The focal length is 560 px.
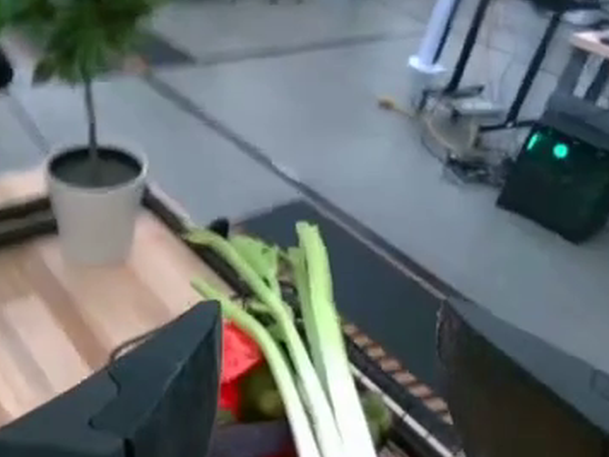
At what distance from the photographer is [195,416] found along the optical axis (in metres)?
0.085

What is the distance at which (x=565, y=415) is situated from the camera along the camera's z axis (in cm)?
6.7

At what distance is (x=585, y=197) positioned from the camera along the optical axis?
2685mm

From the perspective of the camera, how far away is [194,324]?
0.301 feet

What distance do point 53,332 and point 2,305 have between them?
82 mm

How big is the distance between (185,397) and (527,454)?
4.8 cm

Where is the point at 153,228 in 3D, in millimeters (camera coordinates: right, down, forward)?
(-251, 0, 905)

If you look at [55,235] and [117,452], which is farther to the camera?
[55,235]

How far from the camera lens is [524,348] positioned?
8.4cm

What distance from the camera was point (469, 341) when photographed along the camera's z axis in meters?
0.091

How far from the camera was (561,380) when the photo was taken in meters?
0.072

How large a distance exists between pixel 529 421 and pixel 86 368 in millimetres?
655

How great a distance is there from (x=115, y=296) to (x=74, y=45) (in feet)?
1.127

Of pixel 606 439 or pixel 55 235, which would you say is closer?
pixel 606 439

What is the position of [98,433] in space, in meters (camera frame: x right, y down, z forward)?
(-0.022, 0.021, 0.057)

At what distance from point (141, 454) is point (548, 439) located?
5.0 centimetres

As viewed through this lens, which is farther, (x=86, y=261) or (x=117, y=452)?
(x=86, y=261)

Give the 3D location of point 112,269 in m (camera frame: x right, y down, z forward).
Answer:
(-0.281, 0.060, 0.794)

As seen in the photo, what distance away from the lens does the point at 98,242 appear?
73.5cm

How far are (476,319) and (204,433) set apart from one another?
0.162 feet

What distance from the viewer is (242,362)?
1.823 feet
